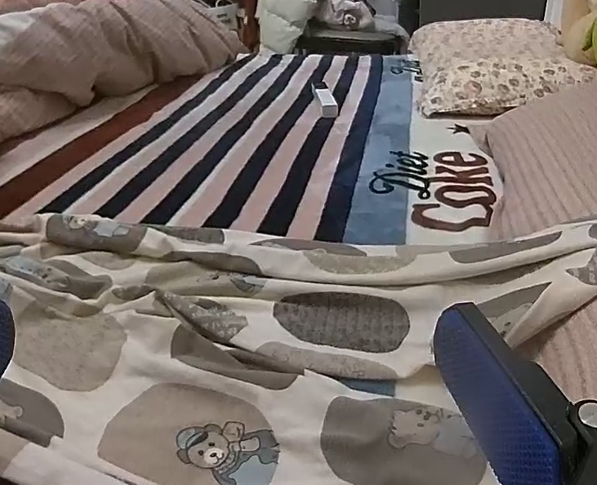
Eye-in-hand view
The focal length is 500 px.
Give me the depth of the point at (484, 434). Measure in inches. Round it. Don't use digits.
Answer: four inches
Which is further off, the point at (188, 8) or the point at (84, 16)?
Answer: the point at (188, 8)
At what distance from the camera does the point at (479, 77) appear (inches)? Round it. Don't use digits.
Answer: thirty-three inches
Is the point at (497, 442) more in the foreground than the point at (558, 144)? Write 1 for yes and 0 for no.
Answer: 1
Estimate the camera's range to the point at (63, 451). Measure in inches. Round it. Don't use digits.
Answer: eleven inches
If you stretched a string from the point at (479, 77) straight to the point at (63, 451), how long would it be (inches)? Round it. Don't use digits.
Answer: thirty-four inches
Please compute the straight-line distance between the point at (558, 144) and the point at (84, 16). Measure in inches. Round it. Don't use digits.
Answer: thirty-two inches
